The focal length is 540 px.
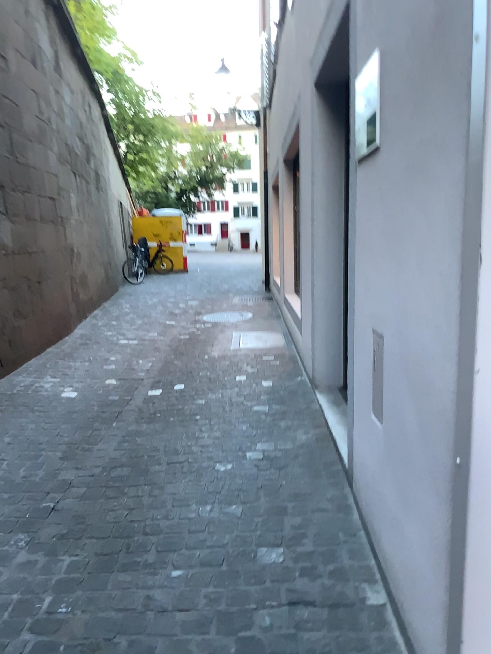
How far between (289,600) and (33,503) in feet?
4.42

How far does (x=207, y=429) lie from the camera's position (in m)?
3.31

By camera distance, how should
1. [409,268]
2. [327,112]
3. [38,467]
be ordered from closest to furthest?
[409,268]
[38,467]
[327,112]

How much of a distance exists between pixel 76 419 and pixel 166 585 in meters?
1.92

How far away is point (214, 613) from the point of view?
1.72 m

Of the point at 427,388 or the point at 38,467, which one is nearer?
the point at 427,388

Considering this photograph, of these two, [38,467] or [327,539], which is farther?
[38,467]

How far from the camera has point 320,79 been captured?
11.1ft

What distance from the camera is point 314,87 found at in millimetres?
3469

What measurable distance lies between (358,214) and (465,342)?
3.66 feet

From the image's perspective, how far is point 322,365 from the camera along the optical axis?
3.89 metres

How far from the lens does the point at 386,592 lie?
5.78 feet

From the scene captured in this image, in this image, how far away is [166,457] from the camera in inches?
116

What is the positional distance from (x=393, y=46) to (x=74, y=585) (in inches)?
80.9

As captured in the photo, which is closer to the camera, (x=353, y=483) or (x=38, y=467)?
(x=353, y=483)

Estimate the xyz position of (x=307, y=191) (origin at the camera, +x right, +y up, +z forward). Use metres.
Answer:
(0.43, 0.89, 3.79)

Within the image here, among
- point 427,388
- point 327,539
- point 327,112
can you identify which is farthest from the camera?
point 327,112

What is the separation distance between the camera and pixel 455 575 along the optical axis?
3.70 ft

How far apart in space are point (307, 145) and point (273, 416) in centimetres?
184

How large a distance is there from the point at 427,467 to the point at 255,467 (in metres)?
1.52

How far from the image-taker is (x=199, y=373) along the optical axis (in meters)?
4.52

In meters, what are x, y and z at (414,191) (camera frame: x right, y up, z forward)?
(0.43, 0.33, 1.39)

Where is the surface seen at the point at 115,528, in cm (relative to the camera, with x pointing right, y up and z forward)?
(-54, -87, 227)
